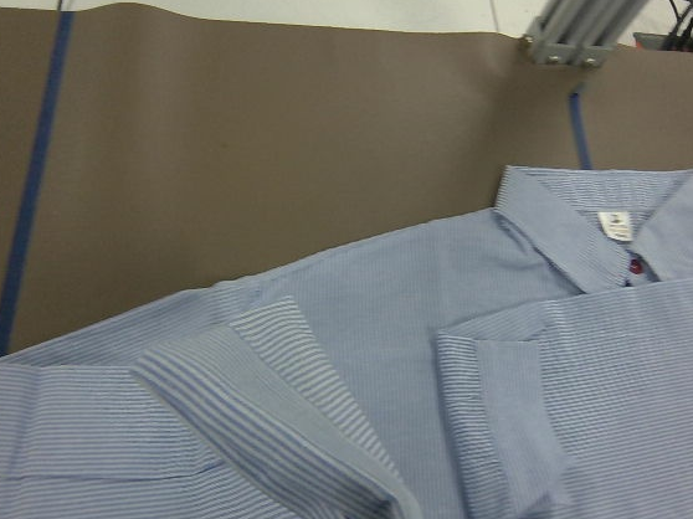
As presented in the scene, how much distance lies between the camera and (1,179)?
396mm

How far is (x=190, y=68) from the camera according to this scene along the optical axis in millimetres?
452

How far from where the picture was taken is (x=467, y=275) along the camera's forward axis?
412 millimetres

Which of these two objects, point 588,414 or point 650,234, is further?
point 650,234

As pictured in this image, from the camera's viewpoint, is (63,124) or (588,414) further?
(63,124)

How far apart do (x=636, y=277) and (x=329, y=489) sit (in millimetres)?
355

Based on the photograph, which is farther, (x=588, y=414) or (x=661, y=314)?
(x=661, y=314)

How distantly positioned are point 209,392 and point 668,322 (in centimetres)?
37.6

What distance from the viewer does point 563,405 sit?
0.38m

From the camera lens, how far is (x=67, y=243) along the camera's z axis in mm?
385

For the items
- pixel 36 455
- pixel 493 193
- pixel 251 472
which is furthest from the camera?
pixel 493 193

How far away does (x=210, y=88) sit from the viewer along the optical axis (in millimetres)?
447

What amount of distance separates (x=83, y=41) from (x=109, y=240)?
0.17 metres

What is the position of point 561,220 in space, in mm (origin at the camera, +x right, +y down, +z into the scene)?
(166, -30, 442)

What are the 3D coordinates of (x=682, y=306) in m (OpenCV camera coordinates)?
(0.250, 0.035, 0.425)

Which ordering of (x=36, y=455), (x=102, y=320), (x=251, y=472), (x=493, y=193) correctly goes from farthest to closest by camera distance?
(x=493, y=193), (x=102, y=320), (x=36, y=455), (x=251, y=472)

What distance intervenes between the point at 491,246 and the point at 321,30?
230mm

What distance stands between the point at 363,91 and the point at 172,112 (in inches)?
5.88

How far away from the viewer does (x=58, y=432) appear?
338 mm

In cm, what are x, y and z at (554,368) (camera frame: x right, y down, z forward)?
(14.2, 7.4, 39.3)

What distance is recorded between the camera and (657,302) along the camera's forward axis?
0.42m

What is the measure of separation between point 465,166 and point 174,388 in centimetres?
33.5

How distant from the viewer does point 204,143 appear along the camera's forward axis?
42.8 centimetres
